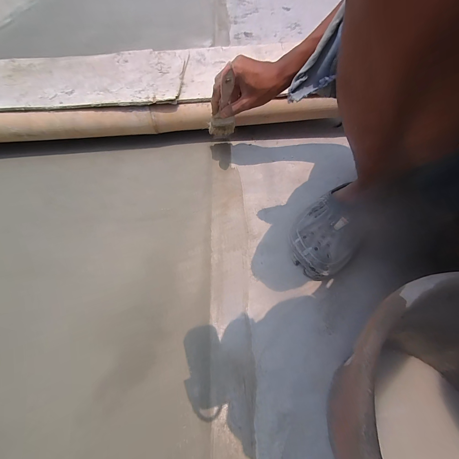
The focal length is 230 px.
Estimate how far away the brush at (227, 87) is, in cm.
45.0
